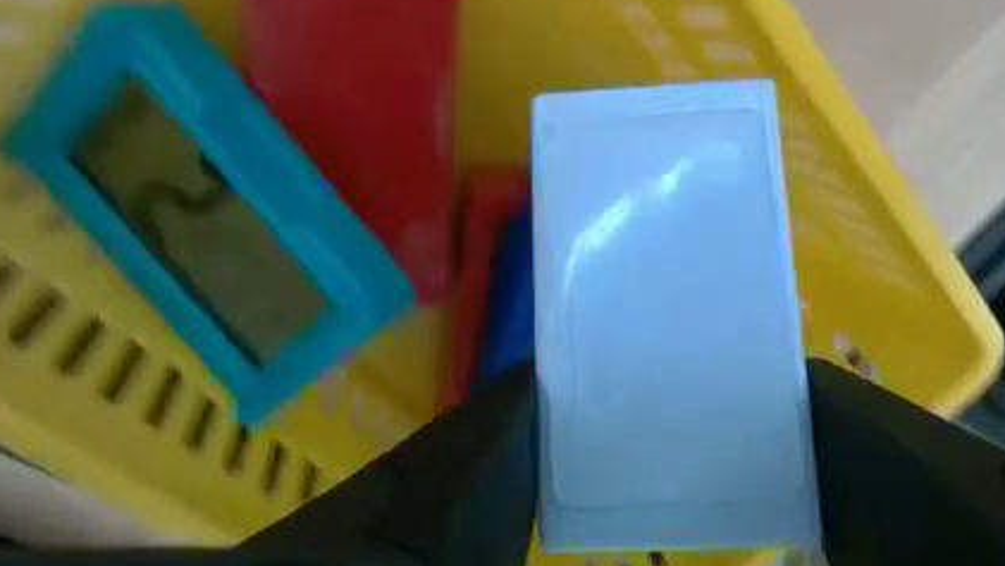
Question: If the yellow basket at (870, 266) were slid straight up to the top edge of the photo, would it still be in the right half?
Answer: Yes.

Question: To set a sponge in the same half of the image as the part of the yellow basket at (870, 266), should the robot put it in the right or left half?
Answer: Right.

